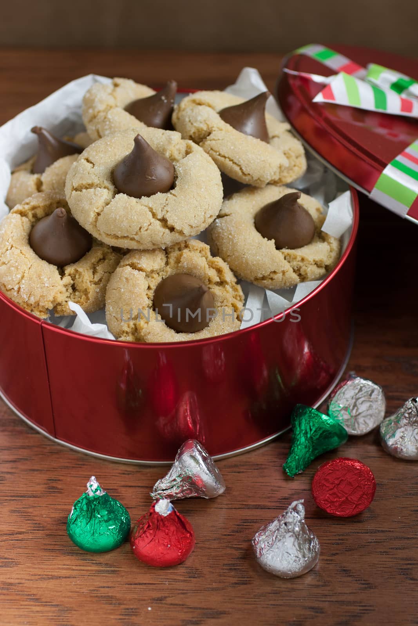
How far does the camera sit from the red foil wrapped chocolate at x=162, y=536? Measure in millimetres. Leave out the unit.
336

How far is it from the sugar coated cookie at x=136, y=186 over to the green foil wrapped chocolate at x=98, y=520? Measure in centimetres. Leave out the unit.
11.8

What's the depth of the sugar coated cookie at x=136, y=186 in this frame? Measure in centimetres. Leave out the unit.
36.8

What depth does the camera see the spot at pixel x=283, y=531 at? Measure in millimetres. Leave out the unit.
334

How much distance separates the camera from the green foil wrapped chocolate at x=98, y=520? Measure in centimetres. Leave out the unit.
34.1

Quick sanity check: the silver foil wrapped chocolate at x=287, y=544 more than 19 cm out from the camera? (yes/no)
yes

